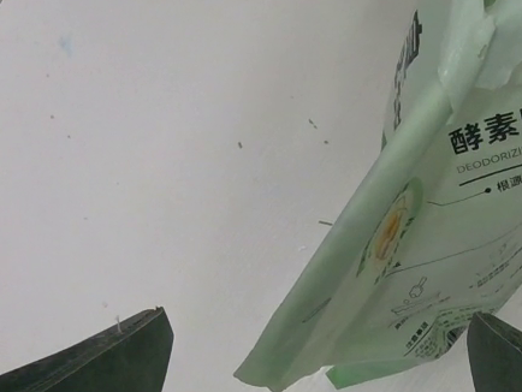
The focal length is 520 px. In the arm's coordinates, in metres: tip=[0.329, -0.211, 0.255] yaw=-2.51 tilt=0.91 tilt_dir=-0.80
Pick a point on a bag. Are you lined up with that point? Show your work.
Bag: pixel (462, 207)
Where the gripper would land if lowered straight down: (345, 308)
Gap right in the image ≈ 0.043 m
Gap up in the image ≈ 0.040 m
Image right, in the arm's axes = (cos(yaw), sin(yaw)) = (cos(-2.51), sin(-2.51)) = (-0.807, -0.590)
Image up, in the arm's axes = (-sin(yaw), cos(yaw)) = (0.590, -0.807)
Move = gap right · image right + gap up · image up = 0.043 · (-0.807, -0.590) + 0.040 · (0.590, -0.807) = (-0.011, -0.058) m
Target = tip + move = (0.329, -0.211) + (-0.011, -0.058) = (0.318, -0.269) m
Distance to move = √((-0.011)² + (-0.058)²) = 0.059 m
Lined up (within 0.02 m)? 0.059 ≥ 0.02, so no
